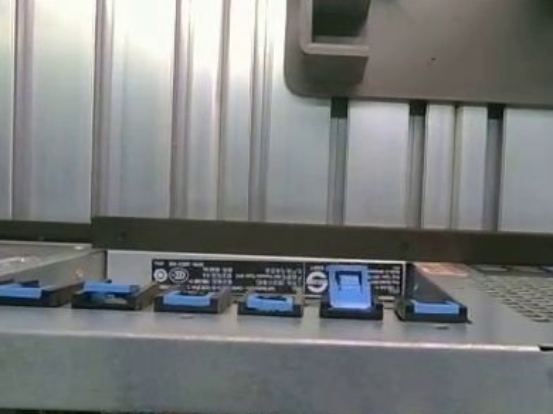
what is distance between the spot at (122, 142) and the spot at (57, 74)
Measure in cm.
roughly 4.6 centimetres

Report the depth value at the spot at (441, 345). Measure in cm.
Around 11.2 centimetres.

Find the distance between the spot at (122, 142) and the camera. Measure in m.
Roughly 0.287 metres.

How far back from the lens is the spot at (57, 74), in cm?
Its depth is about 28.9 centimetres.

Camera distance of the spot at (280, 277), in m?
It's about 0.265 metres away.

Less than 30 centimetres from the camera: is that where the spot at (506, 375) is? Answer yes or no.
yes

